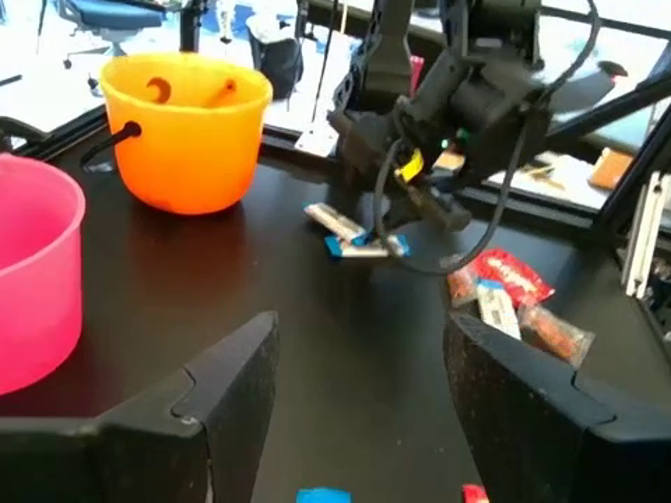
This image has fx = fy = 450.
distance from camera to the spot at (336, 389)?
14.0 inches.

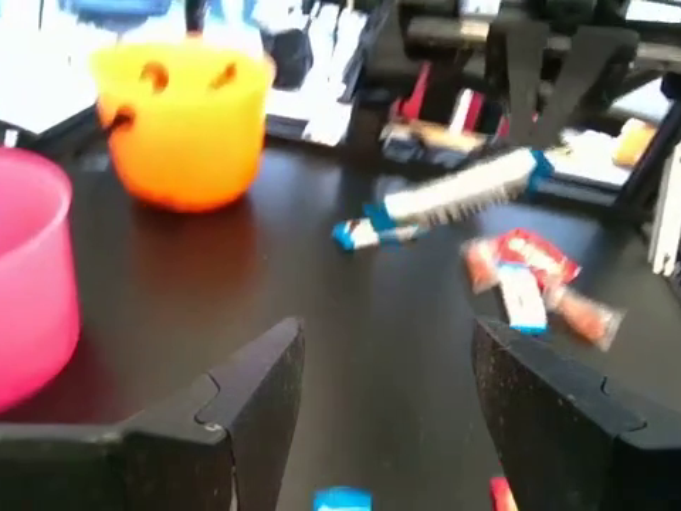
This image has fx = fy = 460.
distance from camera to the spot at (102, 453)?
1.4 inches.

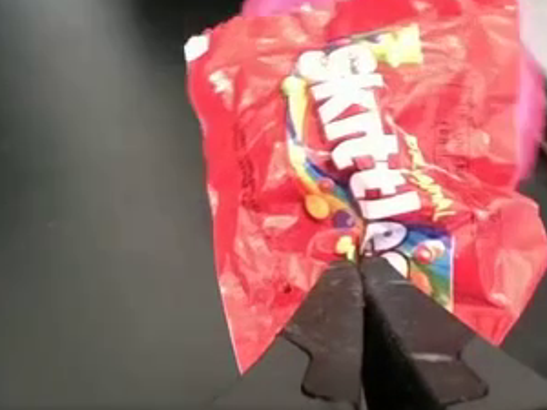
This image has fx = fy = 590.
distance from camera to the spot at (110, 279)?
13.3 inches.

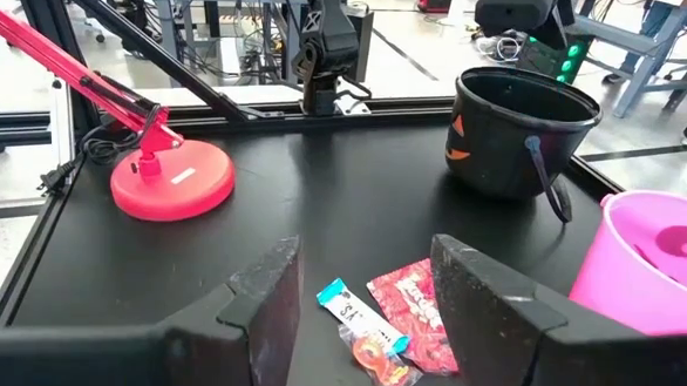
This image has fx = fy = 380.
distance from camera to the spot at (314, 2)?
21.9 inches.

